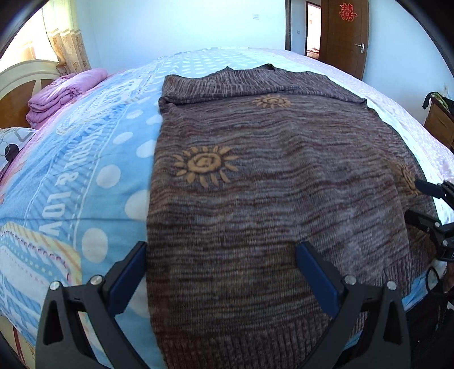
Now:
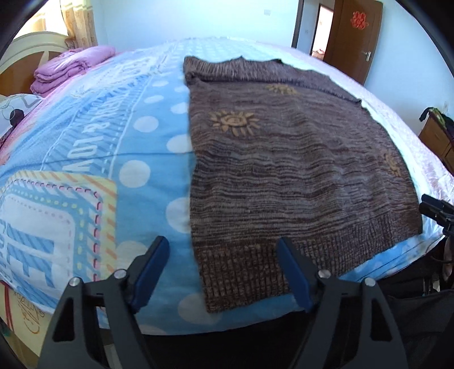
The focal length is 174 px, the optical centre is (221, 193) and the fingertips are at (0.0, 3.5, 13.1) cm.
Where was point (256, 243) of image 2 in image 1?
[225, 335]
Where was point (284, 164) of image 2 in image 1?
[269, 224]
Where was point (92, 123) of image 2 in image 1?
[64, 172]
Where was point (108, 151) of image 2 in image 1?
[73, 213]
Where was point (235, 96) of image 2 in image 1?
[212, 121]
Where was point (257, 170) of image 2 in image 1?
[230, 239]
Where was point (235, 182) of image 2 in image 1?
[200, 261]
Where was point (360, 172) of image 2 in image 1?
[375, 207]
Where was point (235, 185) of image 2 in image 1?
[200, 264]
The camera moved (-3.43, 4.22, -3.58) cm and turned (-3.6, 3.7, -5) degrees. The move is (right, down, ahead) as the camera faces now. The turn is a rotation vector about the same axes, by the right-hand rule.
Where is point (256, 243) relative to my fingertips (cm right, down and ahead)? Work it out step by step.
In image 1: (225, 335)
Lens distortion: too large to triangulate
Depth ≈ 11.6 cm
Right of the camera ≈ 2.4 cm
Down from the camera ≈ 3.5 cm
From the fingertips = (right, down, depth) - fingertips = (2.4, 3.5, 11.6) - (0.0, 3.5, 13.1) = (2.4, 0.0, -1.5) cm
Would closing now pinch that exact spot? maybe
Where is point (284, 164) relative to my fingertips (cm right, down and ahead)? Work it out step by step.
In image 1: (269, 224)
Lens distortion: small
Corrected for the turn = (269, 224) rotated by (3.6, -3.7, 5) degrees = (254, 216)
Shift in y = 216 - 164 = 52 px
Pixels from centre = 216 - 193 = 23 px
Depth = (focal length × move down - pixels from centre × move ahead) / shift = (174 × 4.22 - 23 × (-3.58)) / 52 = (734.28 - (-82.34)) / 52 = 816.62 / 52 = 15.7 cm
Right of the camera ≈ 6.0 cm
Down from the camera ≈ -2.7 cm
From the fingertips = (right, down, depth) - fingertips = (6.0, -2.7, 15.7) - (0.0, 3.5, 13.1) = (6.0, -6.2, 2.6) cm
Would closing now pinch that exact spot? no
